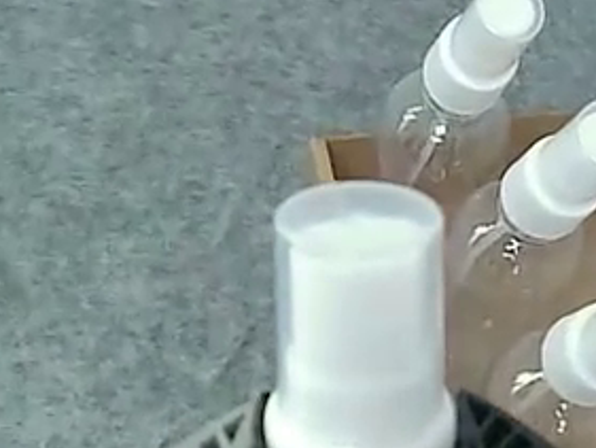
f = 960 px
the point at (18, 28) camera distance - 0.397 metres.
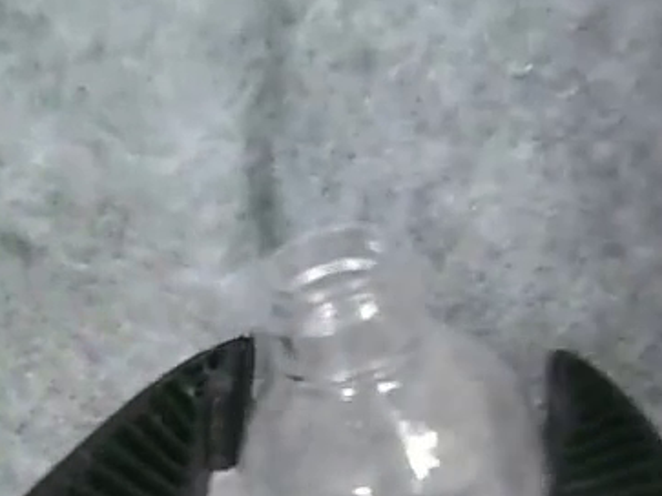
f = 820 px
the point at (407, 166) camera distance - 0.120 metres.
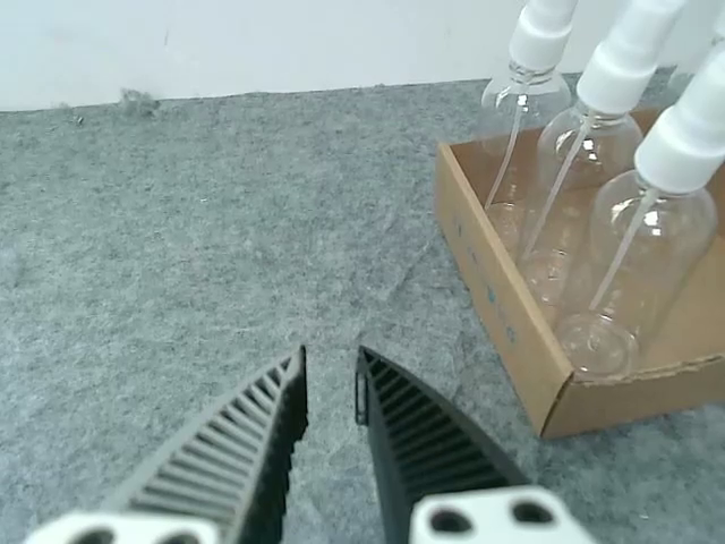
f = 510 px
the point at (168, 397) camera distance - 0.264 metres.
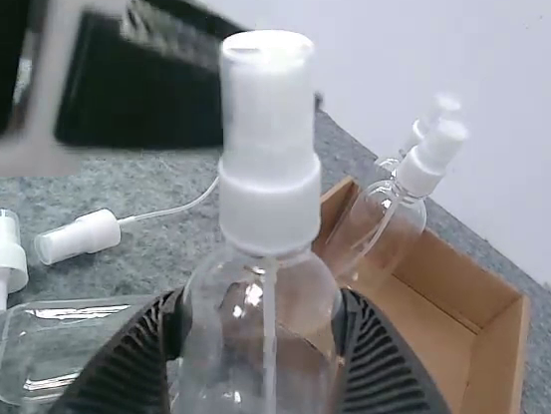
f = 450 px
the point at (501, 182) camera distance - 0.437 metres.
